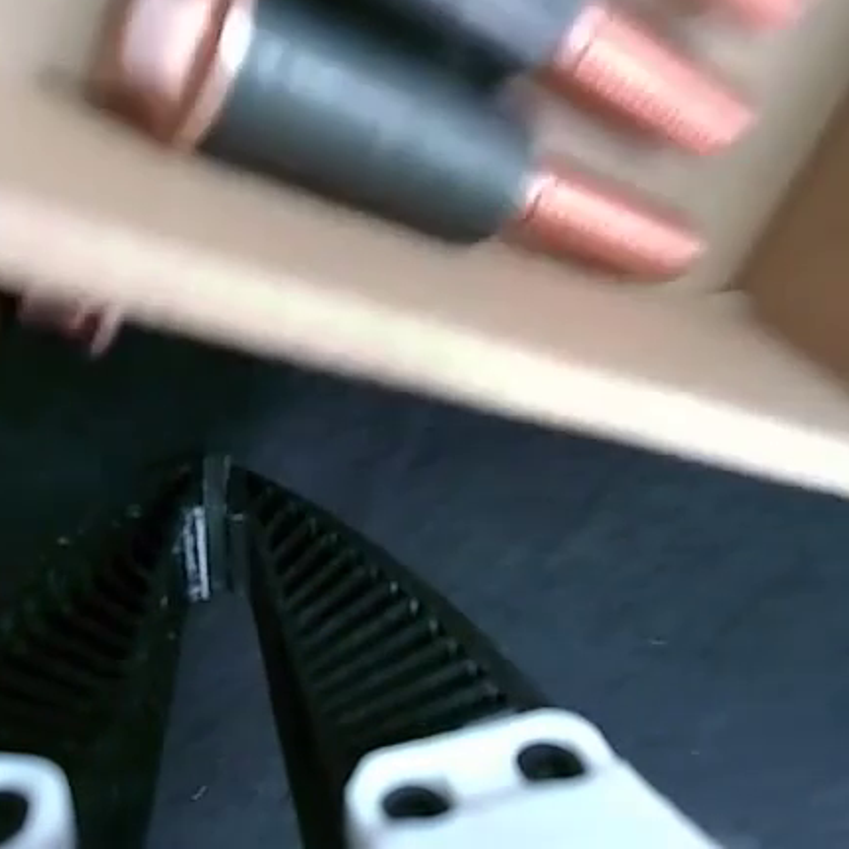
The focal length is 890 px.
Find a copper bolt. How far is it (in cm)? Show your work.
Location: (578, 217)
Edge pixels: (597, 267), (622, 192)
Apparent size = √((622 - 597)² + (267 - 192)²) = 79 px
Actual size ≈ 1.2 cm
Distance from the camera = focal length · actual size / apparent size = 890 · 1.2 / 79 = 13.5 cm
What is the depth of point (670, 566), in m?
0.155
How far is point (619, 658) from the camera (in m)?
0.162
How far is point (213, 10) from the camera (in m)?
0.105
